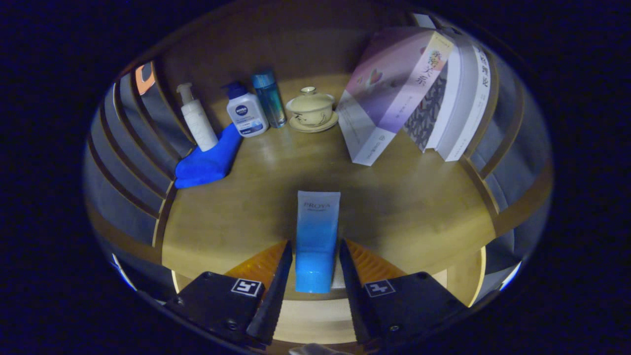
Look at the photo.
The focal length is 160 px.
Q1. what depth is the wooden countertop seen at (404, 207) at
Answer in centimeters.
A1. 14.8 centimeters

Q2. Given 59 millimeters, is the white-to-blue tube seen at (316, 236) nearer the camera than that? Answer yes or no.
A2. no

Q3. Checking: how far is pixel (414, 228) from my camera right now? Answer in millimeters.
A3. 131 millimeters

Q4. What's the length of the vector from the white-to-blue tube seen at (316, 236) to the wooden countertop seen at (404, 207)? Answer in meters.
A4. 0.097 meters

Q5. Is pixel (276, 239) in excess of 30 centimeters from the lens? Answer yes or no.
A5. no

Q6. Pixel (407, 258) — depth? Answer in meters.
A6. 0.113 meters

